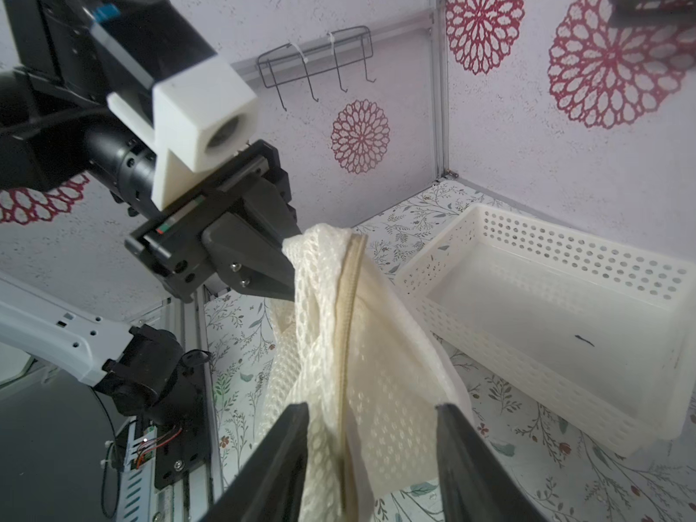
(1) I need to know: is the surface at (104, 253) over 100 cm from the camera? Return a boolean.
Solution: False
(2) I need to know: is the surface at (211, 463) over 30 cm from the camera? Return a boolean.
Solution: True
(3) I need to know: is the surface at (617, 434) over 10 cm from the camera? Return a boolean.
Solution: True
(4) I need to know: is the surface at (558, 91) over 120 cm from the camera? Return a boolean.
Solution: False
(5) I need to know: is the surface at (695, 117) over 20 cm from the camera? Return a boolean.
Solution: True
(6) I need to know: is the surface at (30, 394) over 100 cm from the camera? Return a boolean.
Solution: False
